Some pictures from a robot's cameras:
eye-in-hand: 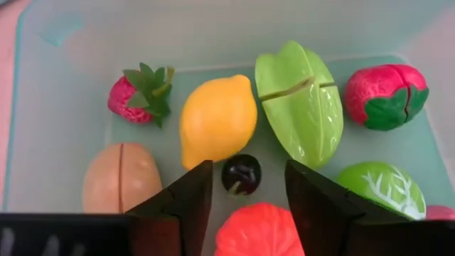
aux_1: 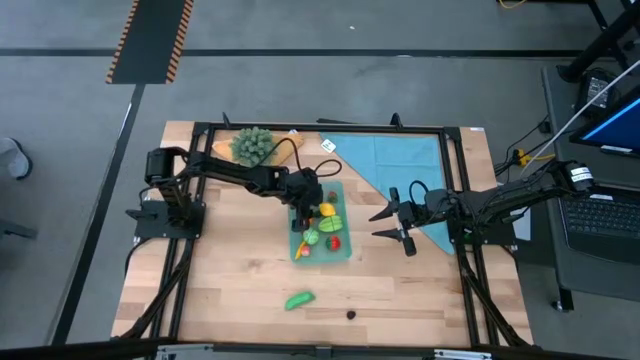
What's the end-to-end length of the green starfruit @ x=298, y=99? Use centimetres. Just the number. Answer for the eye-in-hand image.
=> 7.0
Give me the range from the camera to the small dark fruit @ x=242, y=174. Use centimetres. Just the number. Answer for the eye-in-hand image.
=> 13.7
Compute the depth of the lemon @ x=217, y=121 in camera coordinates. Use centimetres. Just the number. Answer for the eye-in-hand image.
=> 12.3
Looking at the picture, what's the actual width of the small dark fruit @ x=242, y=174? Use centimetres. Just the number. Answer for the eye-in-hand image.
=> 2.5
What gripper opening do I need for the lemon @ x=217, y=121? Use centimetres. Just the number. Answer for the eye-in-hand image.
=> 4.5
